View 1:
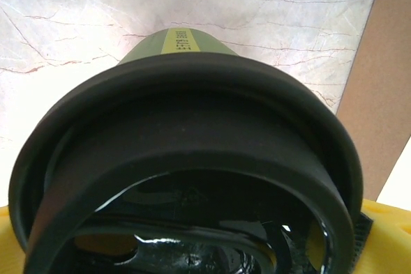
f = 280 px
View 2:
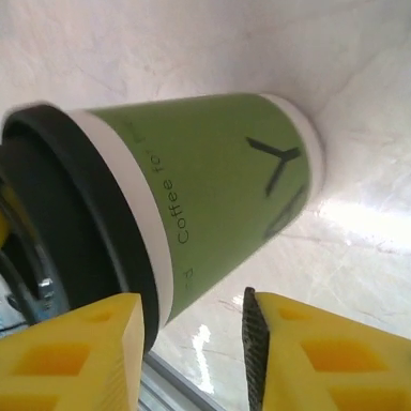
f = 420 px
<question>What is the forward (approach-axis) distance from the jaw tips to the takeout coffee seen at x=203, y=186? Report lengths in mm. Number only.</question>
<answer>42</answer>
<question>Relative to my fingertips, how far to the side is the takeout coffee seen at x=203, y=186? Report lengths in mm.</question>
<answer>right by 3</answer>
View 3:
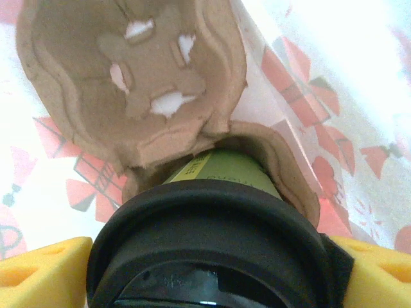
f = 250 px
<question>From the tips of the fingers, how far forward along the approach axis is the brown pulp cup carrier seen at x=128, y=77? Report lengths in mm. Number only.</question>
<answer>118</answer>
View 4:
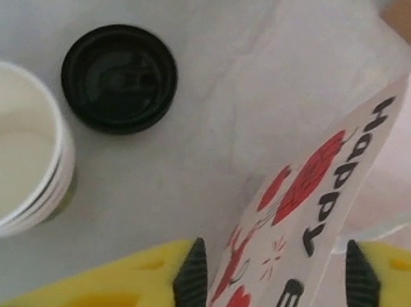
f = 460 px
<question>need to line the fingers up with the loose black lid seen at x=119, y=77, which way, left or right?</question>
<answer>left</answer>
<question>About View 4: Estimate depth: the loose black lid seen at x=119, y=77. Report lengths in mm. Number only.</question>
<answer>379</answer>
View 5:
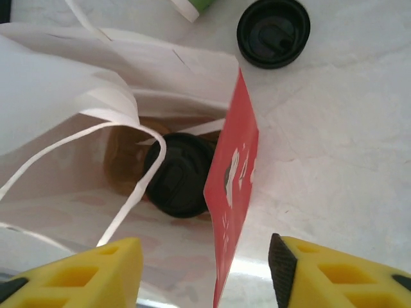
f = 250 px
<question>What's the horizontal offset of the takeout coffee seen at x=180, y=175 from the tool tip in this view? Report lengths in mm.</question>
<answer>left by 24</answer>
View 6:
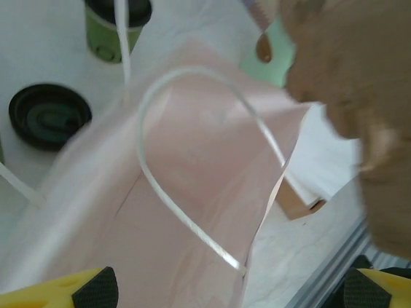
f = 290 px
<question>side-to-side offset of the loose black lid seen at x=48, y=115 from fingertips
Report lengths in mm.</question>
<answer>left by 235</answer>
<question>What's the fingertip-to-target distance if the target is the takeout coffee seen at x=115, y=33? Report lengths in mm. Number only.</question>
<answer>395</answer>
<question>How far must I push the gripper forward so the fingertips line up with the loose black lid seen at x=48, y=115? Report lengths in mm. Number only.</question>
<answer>300</answer>
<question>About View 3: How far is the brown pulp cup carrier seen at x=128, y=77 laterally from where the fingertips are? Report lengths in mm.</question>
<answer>left by 55</answer>
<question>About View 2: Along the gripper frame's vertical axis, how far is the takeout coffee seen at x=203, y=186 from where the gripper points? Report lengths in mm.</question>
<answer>up by 8</answer>
